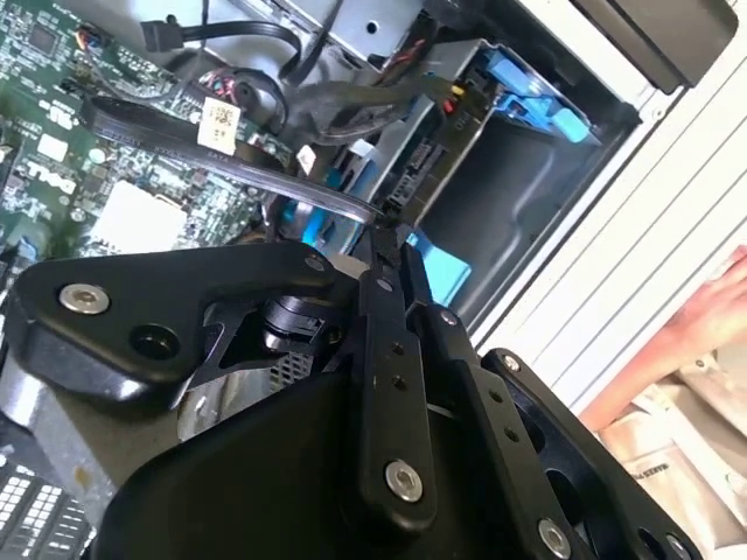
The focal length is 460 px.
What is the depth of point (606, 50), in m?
0.16
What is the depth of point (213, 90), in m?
0.27
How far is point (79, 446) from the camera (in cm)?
6.1
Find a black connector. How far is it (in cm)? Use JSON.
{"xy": [165, 35], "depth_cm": 23.2}
